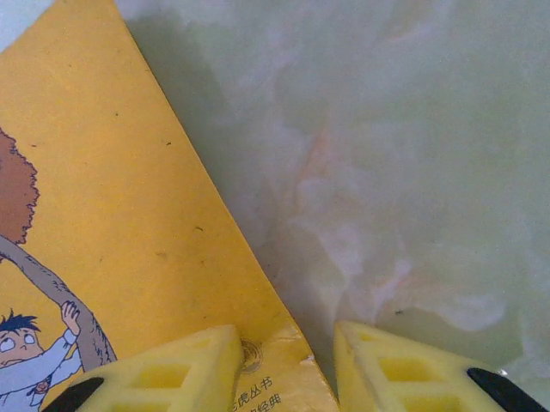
The camera is separated from the spot at (385, 299) by 85 mm.
The spot at (162, 269) sits 92 mm from the camera.
The camera sees the spot at (417, 307) at a depth of 82 mm.
The spot at (242, 271) is at a depth of 87 mm.
Seen from the camera, the spot at (161, 342) lies at a depth of 98 mm.
